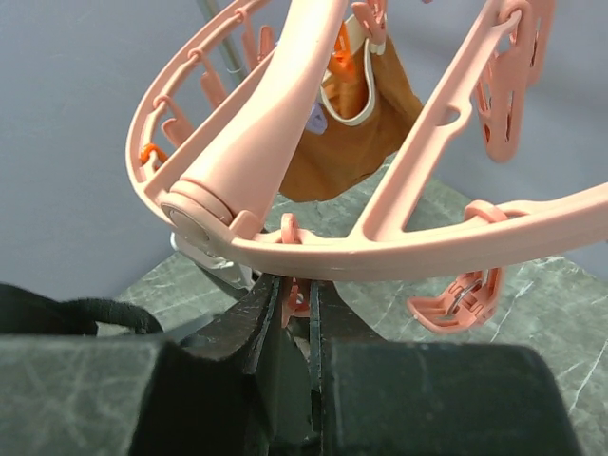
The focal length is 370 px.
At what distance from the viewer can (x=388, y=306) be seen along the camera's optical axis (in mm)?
517

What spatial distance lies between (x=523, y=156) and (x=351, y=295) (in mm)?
290

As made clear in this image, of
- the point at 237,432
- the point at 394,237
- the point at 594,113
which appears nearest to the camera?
the point at 237,432

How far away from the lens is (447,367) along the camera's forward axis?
0.106 ft

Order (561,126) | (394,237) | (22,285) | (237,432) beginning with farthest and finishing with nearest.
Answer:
(22,285)
(561,126)
(394,237)
(237,432)

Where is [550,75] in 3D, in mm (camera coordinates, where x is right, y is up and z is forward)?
(246, 155, 380)

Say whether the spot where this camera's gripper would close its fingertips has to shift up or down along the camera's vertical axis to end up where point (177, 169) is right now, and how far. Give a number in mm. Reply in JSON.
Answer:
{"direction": "up", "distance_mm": 43}

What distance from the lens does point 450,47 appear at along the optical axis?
460 millimetres

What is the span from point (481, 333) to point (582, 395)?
11.5 cm

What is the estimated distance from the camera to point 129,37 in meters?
0.47

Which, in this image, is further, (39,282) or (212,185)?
(39,282)

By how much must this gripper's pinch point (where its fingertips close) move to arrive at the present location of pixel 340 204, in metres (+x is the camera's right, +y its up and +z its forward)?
(0.056, 0.055, 0.496)

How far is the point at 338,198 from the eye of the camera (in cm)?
65.3

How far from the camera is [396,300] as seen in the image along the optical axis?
519 millimetres

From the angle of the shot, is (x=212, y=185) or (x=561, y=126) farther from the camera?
(x=561, y=126)

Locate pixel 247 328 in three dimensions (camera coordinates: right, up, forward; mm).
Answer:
(-14, -23, 83)

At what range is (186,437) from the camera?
0.121 ft

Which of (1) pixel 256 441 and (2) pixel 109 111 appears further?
(2) pixel 109 111

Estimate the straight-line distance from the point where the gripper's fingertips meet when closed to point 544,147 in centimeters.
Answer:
40.9

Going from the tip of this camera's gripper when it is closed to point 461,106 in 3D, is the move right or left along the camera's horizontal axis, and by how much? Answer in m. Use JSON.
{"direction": "right", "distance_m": 0.059}

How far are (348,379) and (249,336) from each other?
0.162ft

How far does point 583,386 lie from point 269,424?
1.551 feet

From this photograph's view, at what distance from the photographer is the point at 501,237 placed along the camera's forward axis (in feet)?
0.30

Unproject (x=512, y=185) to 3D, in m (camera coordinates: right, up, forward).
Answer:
(0.273, 0.055, 0.503)

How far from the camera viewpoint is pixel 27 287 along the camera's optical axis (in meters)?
0.57

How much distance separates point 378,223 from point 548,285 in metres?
0.47
